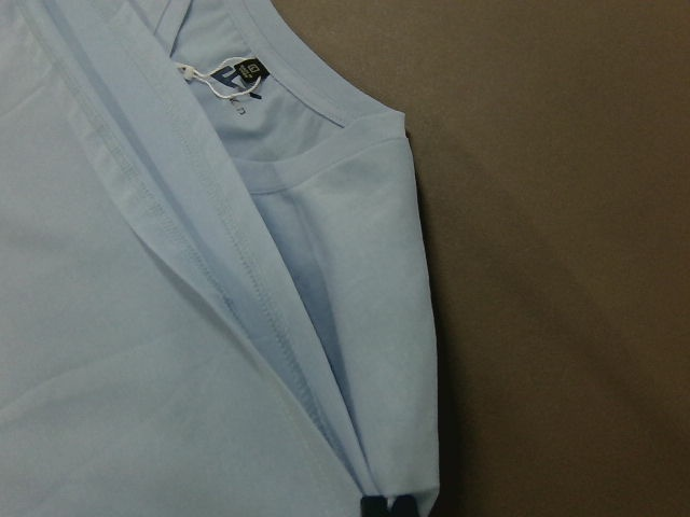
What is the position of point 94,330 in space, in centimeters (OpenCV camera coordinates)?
(-13.3, 3.9, 26.3)

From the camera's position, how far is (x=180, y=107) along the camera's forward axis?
286 millimetres

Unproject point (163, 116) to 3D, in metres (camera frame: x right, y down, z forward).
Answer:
(-0.105, -0.081, 0.287)

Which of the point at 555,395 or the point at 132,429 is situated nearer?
the point at 555,395

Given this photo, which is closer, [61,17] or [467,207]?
[467,207]

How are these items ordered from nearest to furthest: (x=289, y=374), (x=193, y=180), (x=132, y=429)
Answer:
(x=289, y=374)
(x=132, y=429)
(x=193, y=180)

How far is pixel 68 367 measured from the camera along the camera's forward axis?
0.261 meters

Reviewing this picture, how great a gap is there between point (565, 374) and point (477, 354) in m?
0.036

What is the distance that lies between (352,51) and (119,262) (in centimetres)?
17.2

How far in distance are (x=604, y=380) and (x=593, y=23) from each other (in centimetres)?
17.0

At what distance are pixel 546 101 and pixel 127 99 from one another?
234mm

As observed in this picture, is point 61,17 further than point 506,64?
Yes

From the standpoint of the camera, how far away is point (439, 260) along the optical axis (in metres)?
0.231

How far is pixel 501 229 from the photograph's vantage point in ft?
0.749

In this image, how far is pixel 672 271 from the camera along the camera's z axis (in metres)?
0.207

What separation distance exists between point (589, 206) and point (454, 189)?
6.0cm

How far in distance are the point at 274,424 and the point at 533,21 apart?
0.761 ft

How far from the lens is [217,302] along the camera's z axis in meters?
0.243

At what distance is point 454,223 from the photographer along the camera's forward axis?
0.768ft

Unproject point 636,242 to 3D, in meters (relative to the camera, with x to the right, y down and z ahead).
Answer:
(0.124, -0.006, 0.213)

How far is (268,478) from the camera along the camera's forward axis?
0.694ft

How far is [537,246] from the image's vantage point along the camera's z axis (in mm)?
223

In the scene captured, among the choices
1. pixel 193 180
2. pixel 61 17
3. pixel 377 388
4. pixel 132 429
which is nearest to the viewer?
pixel 377 388
